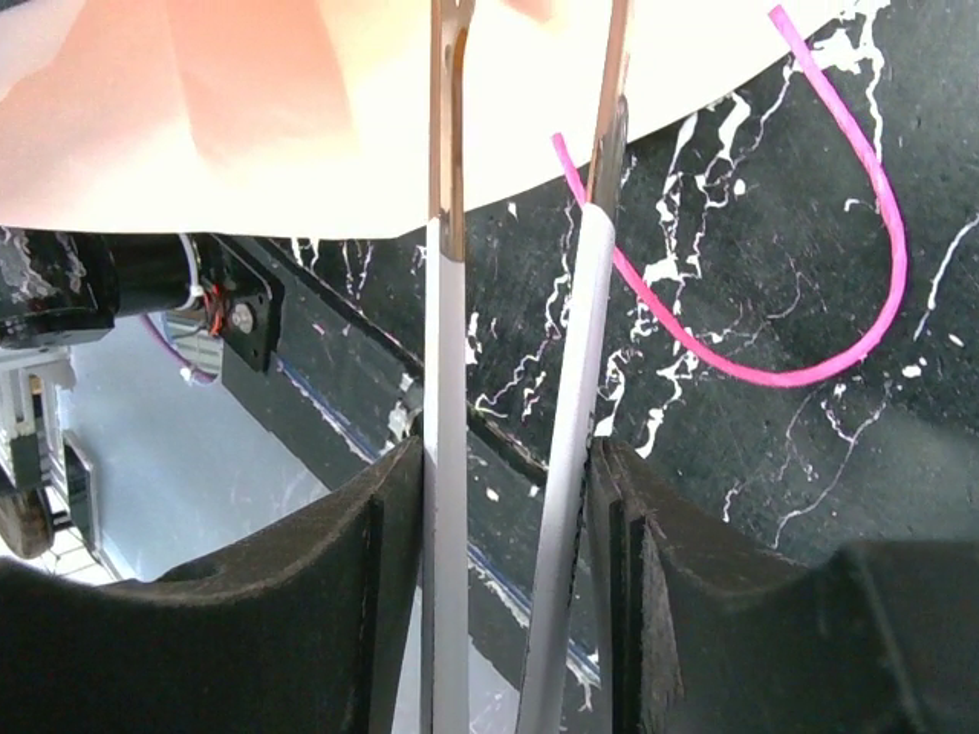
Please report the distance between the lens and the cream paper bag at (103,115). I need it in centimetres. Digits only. 16.2
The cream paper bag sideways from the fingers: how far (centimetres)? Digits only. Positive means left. 9.9
